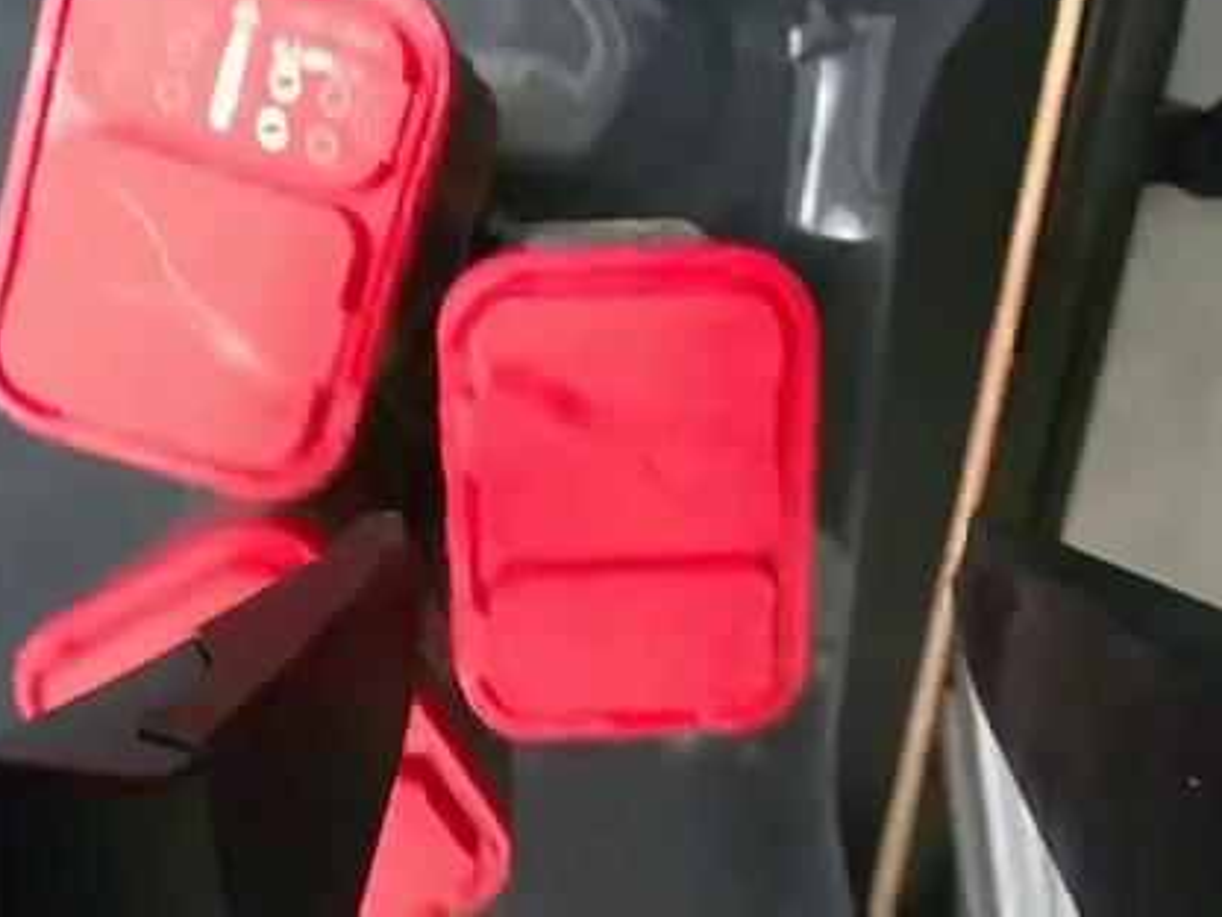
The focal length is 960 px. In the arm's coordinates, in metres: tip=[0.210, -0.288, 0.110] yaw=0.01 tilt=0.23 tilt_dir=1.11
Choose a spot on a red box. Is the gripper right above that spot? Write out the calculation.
Red box: pixel (627, 354)
Going straight down, the gripper lands at: (664, 527)
Offset right in the picture ≈ -0.006 m
Offset up in the picture ≈ 0.023 m
Picture right, in the arm's axes = (cos(yaw), sin(yaw)) = (cos(0.01), sin(0.01)) = (1.000, 0.010)
Picture up, in the arm's axes = (-sin(yaw), cos(yaw)) = (-0.010, 1.000)
Move = offset right * picture right + offset up * picture up = -0.006 * (1.000, 0.010) + 0.023 * (-0.010, 1.000) = (-0.006, 0.023) m
Goal = tip + move = (0.210, -0.288) + (-0.006, 0.023) = (0.204, -0.265) m
Length of the move = sqrt((-0.006)^2 + 0.023^2) = 0.024 m
Lined up (within 0.02 m)? 0.024 >= 0.02, so no
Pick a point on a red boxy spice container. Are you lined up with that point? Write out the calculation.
Red boxy spice container: pixel (248, 98)
Going straight down, the gripper lands at: (664, 527)
Offset right in the picture ≈ -0.051 m
Offset up in the picture ≈ 0.055 m
Picture right, in the arm's axes = (cos(yaw), sin(yaw)) = (cos(0.01), sin(0.01)) = (1.000, 0.010)
Picture up, in the arm's axes = (-sin(yaw), cos(yaw)) = (-0.010, 1.000)
Move = offset right * picture right + offset up * picture up = -0.051 * (1.000, 0.010) + 0.055 * (-0.010, 1.000) = (-0.052, 0.054) m
Goal = tip + move = (0.210, -0.288) + (-0.052, 0.054) = (0.158, -0.234) m
Length of the move = sqrt((-0.052)^2 + 0.054^2) = 0.075 m
Lined up (within 0.02 m)? 0.075 >= 0.02, so no
